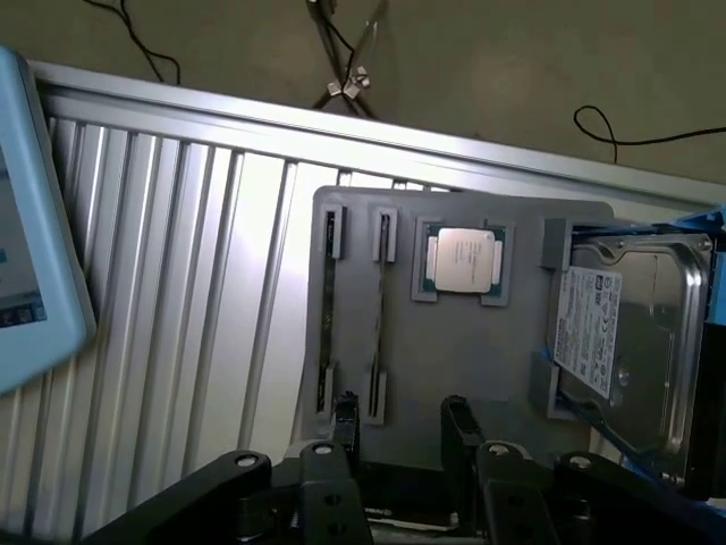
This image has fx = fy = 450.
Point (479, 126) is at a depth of 111 cm.
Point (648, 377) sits 18 cm from the camera.
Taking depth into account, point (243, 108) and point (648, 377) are 29 cm apart.
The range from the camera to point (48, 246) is 29 cm.
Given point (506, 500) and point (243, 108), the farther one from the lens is point (243, 108).
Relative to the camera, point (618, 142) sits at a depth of 109 cm.
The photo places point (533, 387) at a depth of 30 cm.
